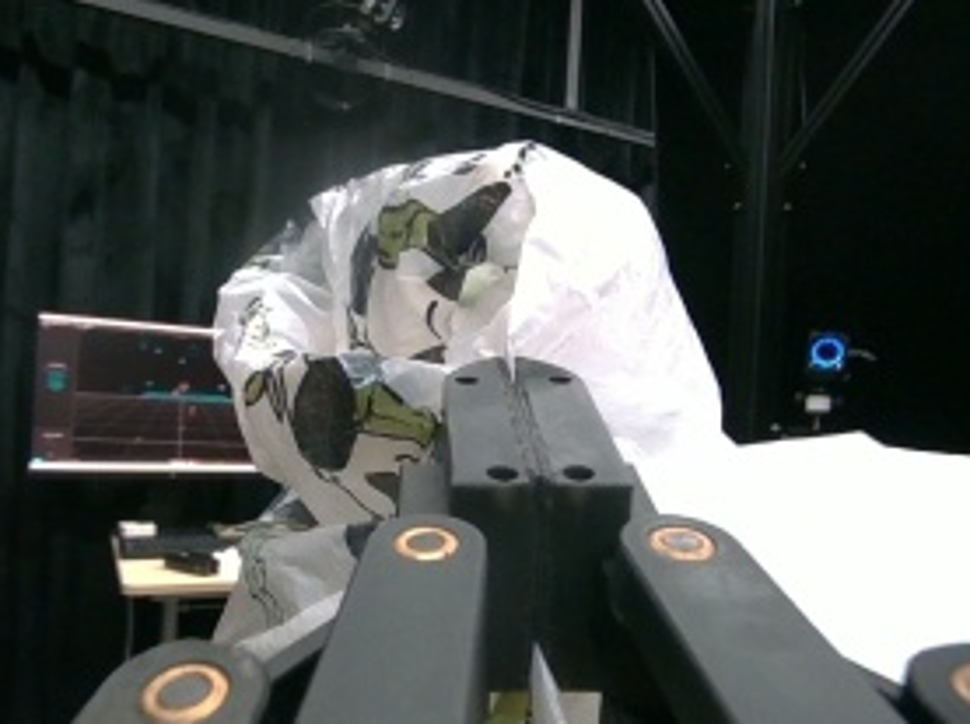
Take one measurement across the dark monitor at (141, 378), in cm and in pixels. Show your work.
Actual size ≈ 33.9 cm
Edge pixels: (141, 323), (141, 473)
Apparent size = 473 − 323 = 150 px
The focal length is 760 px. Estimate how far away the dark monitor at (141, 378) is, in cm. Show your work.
Distance from the camera = focal length × actual size / apparent size = 760 × 33.9 / 150 = 171.8 cm
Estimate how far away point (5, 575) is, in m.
1.805
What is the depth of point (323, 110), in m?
2.145
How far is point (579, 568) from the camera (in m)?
0.082
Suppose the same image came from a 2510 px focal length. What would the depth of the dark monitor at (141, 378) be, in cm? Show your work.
Distance from the camera = focal length × actual size / apparent size = 2510 × 33.9 / 150 = 567.3 cm
